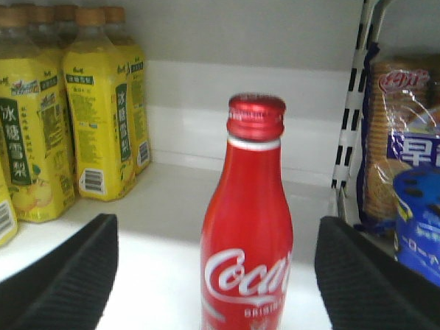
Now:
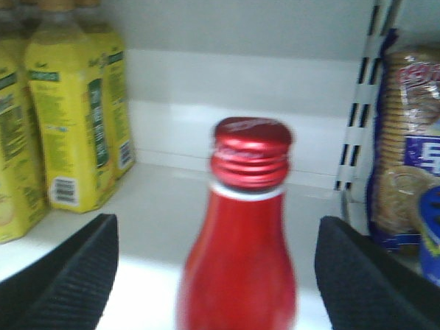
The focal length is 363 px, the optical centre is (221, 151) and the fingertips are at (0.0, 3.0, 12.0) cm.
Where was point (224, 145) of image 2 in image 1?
[237, 109]
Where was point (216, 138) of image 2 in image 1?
[232, 106]
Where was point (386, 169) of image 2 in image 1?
[373, 163]
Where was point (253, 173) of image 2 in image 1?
[258, 129]
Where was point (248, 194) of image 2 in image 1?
[255, 145]
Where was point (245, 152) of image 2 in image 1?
[253, 114]
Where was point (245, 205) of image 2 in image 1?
[253, 153]
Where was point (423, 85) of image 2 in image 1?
[401, 90]
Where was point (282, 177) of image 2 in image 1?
[280, 135]
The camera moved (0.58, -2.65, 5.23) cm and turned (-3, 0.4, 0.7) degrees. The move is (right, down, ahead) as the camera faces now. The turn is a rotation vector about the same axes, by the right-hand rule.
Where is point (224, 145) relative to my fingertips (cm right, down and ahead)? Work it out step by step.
In image 1: (237, 109)
Lens distortion: small
Corrected for the turn = (237, 109) rotated by (3, -0.4, -0.7) degrees = (234, 89)
Shift in y = 89 - 145 = -56 px
Pixels from centre = 89 - 151 = -62 px
Depth = (focal length * move down - pixels from centre * move ahead) / shift = (363 * (-2.65) - (-62) * 5.23) / (-56) = (-961.95 - (-324.26)) / (-56) = -637.69 / (-56) = 11.4 cm
Right of the camera = (x - centre x) * depth / focal length = (224 - 221) * 11.4 / 363 = 0.1 cm
Down from the camera = (y - centre y) * depth / focal length = (145 - 151) * 11.4 / 363 = -0.2 cm
Offset = (right, down, depth) - fingertips = (0.1, -0.2, 11.4) - (0.0, 3.0, 12.0) = (0.1, -3.2, -0.6) cm
Is that point where the fingertips would close? no
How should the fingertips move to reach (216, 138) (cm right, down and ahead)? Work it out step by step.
In image 1: (232, 106)
Lens distortion: small
Corrected for the turn = (232, 106) rotated by (3, -0.4, -0.7) degrees = (229, 86)
Shift in y = 86 - 138 = -52 px
Pixels from centre = 86 - 151 = -65 px
Depth = (focal length * move down - pixels from centre * move ahead) / shift = (363 * (-2.65) - (-65) * 5.23) / (-52) = (-961.95 - (-339.95)) / (-52) = -622 / (-52) = 12.0 cm
Right of the camera = (x - centre x) * depth / focal length = (216 - 221) * 12.0 / 363 = -0.2 cm
Down from the camera = (y - centre y) * depth / focal length = (138 - 151) * 12.0 / 363 = -0.4 cm
Offset = (right, down, depth) - fingertips = (-0.2, -0.4, 12.0) - (0.0, 3.0, 12.0) = (-0.2, -3.4, 0.0) cm
Is that point where the fingertips would close? no
